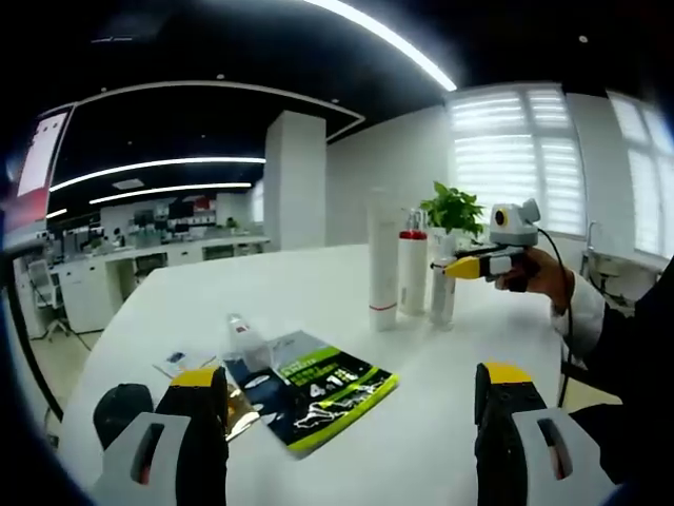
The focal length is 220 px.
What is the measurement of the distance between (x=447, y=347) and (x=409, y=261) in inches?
5.41

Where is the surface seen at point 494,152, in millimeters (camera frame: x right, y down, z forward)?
(1636, -1275, 1850)

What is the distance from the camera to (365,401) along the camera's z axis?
157mm

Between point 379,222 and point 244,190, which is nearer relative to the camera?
point 379,222

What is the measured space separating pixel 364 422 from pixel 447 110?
3146 millimetres

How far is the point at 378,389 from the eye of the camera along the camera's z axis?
17.0 cm

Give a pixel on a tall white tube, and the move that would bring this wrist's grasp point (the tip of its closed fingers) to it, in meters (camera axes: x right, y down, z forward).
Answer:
(384,258), offset (0.048, -0.060, 0.148)

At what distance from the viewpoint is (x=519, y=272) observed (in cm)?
26.6

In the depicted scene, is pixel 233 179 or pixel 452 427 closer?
pixel 452 427

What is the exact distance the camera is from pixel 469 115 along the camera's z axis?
1.933 m

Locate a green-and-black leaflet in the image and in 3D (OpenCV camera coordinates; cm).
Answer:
(316, 388), at (-2.7, 10.6, 17.3)

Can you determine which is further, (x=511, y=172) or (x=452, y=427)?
(x=511, y=172)

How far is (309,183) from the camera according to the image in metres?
2.821

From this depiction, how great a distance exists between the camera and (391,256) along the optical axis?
275mm

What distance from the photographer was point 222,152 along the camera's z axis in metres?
3.513

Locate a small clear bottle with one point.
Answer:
(442, 287)

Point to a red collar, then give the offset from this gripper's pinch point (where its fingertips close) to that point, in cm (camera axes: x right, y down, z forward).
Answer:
[413,236], offset (9.9, -9.5, 19.4)

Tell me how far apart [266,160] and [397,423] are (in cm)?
344.7

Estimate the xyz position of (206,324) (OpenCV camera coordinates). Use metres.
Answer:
(-0.218, 0.089, 0.288)

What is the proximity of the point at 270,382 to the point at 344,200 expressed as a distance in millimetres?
3709

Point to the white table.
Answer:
(316,286)

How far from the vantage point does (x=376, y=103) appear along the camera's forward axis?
249.1cm
